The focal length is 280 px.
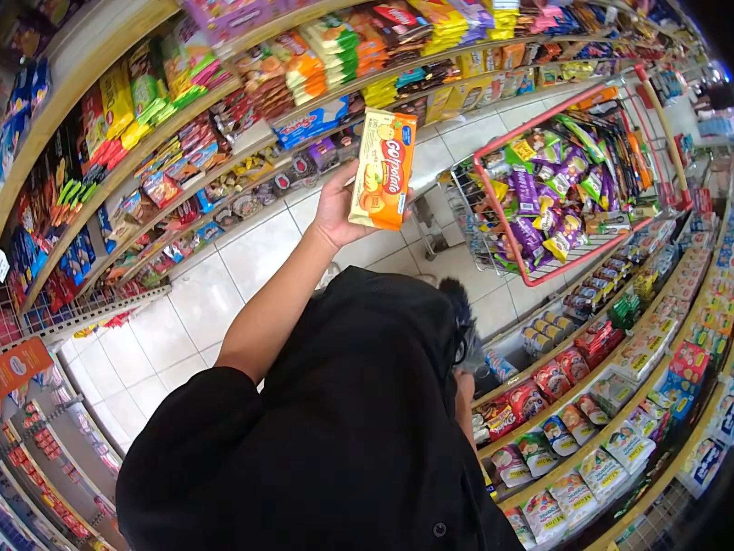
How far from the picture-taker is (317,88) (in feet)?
1.484

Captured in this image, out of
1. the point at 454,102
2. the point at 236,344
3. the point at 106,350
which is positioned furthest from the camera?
the point at 106,350

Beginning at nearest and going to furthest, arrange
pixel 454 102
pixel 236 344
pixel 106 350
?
pixel 236 344, pixel 454 102, pixel 106 350

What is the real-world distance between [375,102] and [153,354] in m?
1.577

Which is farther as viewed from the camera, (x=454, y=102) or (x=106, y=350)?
(x=106, y=350)

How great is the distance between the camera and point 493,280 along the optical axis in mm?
1299

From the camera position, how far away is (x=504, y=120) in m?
1.247

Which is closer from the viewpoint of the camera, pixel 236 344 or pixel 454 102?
pixel 236 344

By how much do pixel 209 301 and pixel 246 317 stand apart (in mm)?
1059

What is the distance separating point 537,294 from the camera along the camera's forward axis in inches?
51.16

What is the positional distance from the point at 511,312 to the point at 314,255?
1255 millimetres

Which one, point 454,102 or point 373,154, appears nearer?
point 373,154

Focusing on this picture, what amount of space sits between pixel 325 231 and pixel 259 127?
39.4 cm

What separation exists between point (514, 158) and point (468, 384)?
549 mm

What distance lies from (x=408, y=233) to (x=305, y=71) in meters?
0.903

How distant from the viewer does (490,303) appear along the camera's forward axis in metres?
1.346

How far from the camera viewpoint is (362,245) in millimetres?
1193

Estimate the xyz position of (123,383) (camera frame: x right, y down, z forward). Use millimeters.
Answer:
(-1648, 751, 1293)

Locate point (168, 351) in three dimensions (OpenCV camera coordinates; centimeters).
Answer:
(-104.6, 41.2, 120.2)

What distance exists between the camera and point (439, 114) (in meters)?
0.975

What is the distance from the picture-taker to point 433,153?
1.174m

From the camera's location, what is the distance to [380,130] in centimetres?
32.7

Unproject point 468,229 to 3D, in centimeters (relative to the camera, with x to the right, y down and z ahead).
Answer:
(27.5, -12.1, 72.2)
